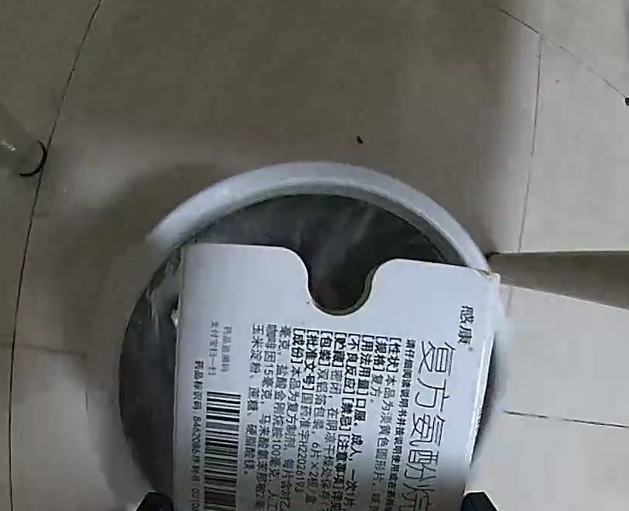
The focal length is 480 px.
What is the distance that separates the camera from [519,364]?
0.61m

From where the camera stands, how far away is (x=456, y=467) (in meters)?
0.10

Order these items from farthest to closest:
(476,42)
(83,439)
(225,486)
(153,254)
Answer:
(476,42)
(83,439)
(153,254)
(225,486)

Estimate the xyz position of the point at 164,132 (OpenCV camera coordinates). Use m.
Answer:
(-0.155, -0.137, 0.477)

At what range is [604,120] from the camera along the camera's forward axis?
2.232ft

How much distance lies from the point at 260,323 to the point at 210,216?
0.477 feet

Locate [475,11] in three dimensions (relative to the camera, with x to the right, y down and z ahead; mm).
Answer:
(226, -372, 603)

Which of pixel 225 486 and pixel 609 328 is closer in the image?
pixel 225 486

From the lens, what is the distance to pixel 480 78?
1.965 feet

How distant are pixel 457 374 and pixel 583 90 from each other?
2.509 feet

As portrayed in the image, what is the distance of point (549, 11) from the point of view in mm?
653

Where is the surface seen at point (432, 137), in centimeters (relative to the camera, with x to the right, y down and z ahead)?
(14.4, -15.3, 57.2)

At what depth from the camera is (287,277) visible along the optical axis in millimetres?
105

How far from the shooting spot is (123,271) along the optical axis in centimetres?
22.2

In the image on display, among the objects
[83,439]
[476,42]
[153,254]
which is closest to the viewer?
[153,254]

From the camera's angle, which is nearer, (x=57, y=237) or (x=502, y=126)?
(x=57, y=237)

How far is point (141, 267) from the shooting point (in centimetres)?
22.6

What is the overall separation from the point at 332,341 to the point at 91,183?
0.43 metres

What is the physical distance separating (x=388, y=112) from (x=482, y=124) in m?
0.14

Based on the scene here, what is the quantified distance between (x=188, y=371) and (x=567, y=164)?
0.70 meters

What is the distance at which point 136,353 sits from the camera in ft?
0.85

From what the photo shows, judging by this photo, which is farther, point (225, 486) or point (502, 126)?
point (502, 126)

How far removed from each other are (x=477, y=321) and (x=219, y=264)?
6.0 cm
